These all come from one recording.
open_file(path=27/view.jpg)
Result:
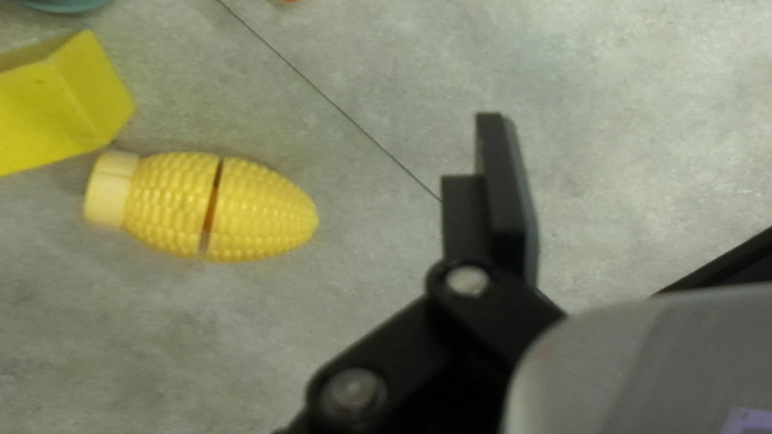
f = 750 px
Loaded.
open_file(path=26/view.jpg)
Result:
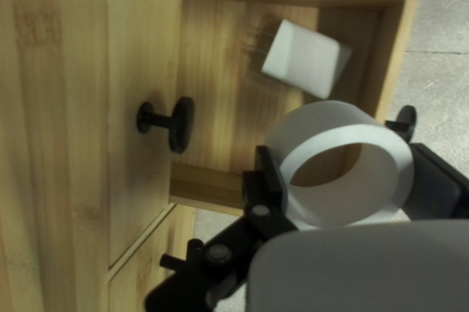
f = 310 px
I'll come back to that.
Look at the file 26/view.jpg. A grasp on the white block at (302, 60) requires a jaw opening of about 5.3 cm.
